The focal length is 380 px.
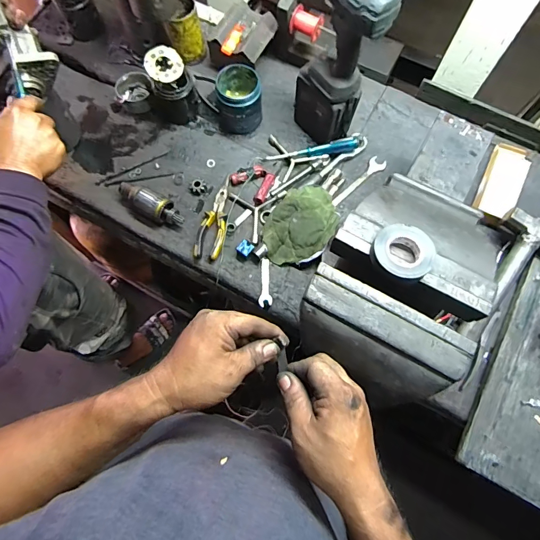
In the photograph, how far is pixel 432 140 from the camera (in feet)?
2.155

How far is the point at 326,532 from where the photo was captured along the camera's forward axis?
13.69 inches

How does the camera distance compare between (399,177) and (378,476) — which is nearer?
(378,476)

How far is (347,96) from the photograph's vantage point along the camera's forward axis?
2.259ft

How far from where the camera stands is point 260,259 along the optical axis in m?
0.739

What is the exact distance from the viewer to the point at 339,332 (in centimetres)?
44.4

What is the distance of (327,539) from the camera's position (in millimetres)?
340

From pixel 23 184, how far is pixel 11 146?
55 mm

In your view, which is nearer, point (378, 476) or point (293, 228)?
point (378, 476)

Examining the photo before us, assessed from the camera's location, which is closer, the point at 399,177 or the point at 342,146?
the point at 399,177

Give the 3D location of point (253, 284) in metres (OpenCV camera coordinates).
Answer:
(-0.031, 0.028, 0.732)

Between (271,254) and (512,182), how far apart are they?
49.0 cm

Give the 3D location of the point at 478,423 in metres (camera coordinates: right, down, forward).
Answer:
(0.344, 0.253, 0.629)

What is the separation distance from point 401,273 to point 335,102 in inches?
16.13

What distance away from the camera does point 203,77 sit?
87.9 centimetres

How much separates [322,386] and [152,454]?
6.88 inches

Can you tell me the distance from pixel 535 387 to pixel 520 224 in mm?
285

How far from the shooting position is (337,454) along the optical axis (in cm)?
33.7

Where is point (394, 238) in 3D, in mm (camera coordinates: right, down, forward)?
(145, -37, 447)

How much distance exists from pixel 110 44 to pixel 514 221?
37.98 inches

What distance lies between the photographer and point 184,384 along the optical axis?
1.184ft

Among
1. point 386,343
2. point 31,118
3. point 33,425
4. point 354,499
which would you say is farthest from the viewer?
point 31,118

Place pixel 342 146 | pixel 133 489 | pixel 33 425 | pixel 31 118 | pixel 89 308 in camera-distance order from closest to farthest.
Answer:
pixel 133 489, pixel 33 425, pixel 31 118, pixel 342 146, pixel 89 308
